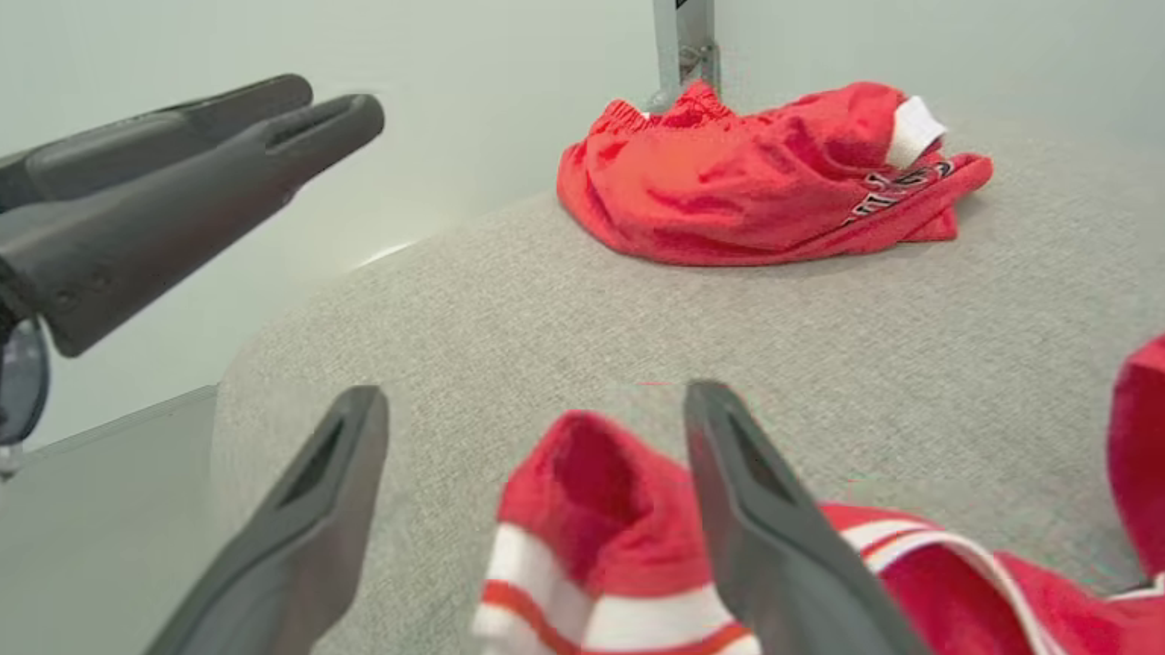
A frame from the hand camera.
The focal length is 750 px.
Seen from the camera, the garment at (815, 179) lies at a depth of 30.6 cm.
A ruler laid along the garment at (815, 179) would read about 21.4 cm.
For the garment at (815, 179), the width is 6.6 cm.
